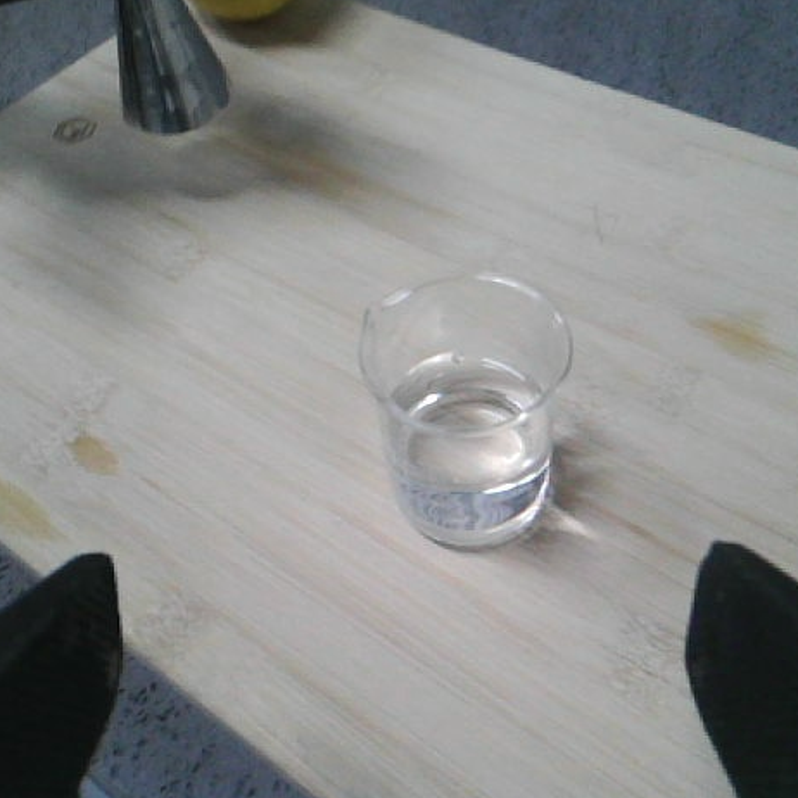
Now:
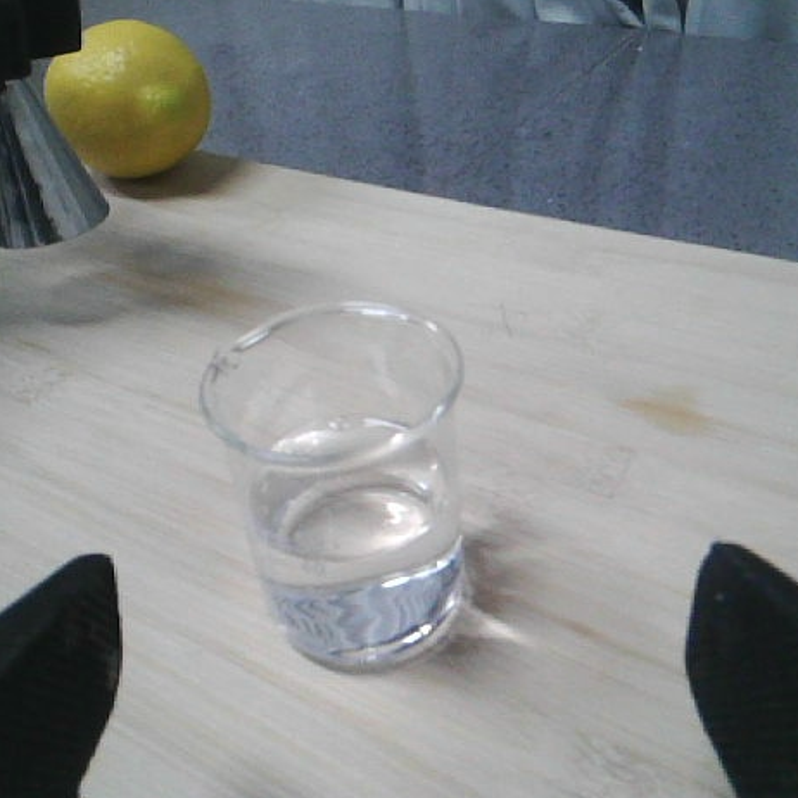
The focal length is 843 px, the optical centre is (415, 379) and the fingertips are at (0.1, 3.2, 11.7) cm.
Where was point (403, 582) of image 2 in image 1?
[503, 490]
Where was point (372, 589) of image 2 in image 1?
[478, 494]
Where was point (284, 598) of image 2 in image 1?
[408, 489]
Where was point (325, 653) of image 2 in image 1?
[437, 533]
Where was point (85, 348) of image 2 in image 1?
[217, 225]
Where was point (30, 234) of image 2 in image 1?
[169, 122]
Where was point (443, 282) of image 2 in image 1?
[540, 173]
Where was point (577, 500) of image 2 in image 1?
[646, 416]
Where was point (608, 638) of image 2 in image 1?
[659, 539]
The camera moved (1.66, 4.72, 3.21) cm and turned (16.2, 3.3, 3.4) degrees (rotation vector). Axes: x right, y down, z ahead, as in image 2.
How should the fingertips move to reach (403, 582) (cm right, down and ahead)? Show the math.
Same point in image 1: (503, 490)
Lens distortion: small
Without the rotation = (503, 490) rotated by (-16.2, -3.3, -3.4) degrees = (473, 743)
Shift in y = 743 − 582 = 161 px
Pixels from centre = 743 − 379 = 364 px
Depth = (focal length × move down − pixels from centre × move ahead) / shift = (843 × 4.72 − 364 × 3.21) / 161 = (3978.96 − 1168.44) / 161 = 2810.52 / 161 = 17.5 cm
Right of the camera = (x − centre x) × depth / focal length = (403 − 415) × 17.5 / 843 = -0.2 cm
Down from the camera = (y − centre y) × depth / focal length = (582 − 379) × 17.5 / 843 = 4.2 cm
From the fingertips = (right, down, depth) − fingertips = (-0.2, 4.2, 17.5) − (0.1, 3.2, 11.7) = (-0.3, 1.0, 5.8) cm
Is that point where the fingertips would close? no
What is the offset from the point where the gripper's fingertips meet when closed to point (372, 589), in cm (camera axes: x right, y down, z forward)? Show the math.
Same point in image 1: (478, 494)
Lens distortion: small
Without the rotation = (478, 494) rotated by (-16.2, -3.3, -3.4) degrees = (447, 750)
Shift in y = 750 − 589 = 161 px
Pixels from centre = 750 − 379 = 371 px
Depth = (focal length × move down − pixels from centre × move ahead) / shift = (843 × 4.72 − 371 × 3.21) / 161 = (3978.96 − 1190.91) / 161 = 2788.05 / 161 = 17.3 cm
Right of the camera = (x − centre x) × depth / focal length = (372 − 415) × 17.3 / 843 = -0.9 cm
Down from the camera = (y − centre y) × depth / focal length = (589 − 379) × 17.3 / 843 = 4.3 cm
From the fingertips = (right, down, depth) − fingertips = (-0.9, 4.3, 17.3) − (0.1, 3.2, 11.7) = (-1.0, 1.1, 5.6) cm
Is that point where the fingertips would close? no
